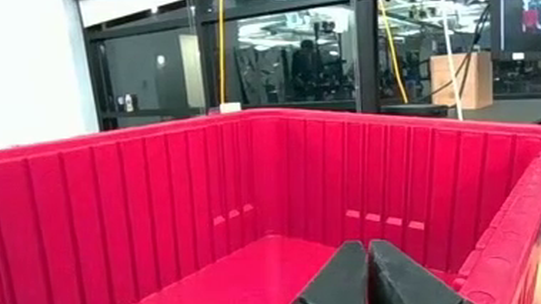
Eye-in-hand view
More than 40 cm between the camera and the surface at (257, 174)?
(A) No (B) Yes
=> B
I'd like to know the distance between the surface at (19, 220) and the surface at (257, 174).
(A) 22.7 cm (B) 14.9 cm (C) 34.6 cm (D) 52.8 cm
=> C
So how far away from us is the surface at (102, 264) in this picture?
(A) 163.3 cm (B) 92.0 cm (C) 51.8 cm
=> C
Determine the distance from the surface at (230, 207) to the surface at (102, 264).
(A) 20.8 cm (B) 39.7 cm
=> A
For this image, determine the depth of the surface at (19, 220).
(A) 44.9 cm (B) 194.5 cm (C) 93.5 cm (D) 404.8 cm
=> A
